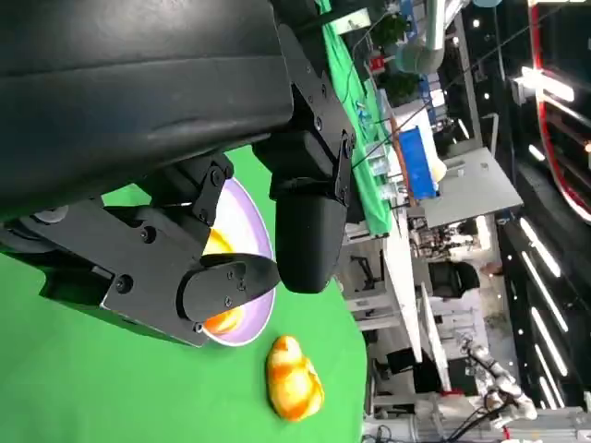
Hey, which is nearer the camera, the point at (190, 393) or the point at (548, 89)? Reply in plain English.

The point at (190, 393) is closest.

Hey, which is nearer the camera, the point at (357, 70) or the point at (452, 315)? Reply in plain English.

The point at (357, 70) is closest.

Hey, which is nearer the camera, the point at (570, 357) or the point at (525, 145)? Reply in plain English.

The point at (570, 357) is closest.

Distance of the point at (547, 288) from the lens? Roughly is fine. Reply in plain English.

It's about 4.4 m away.

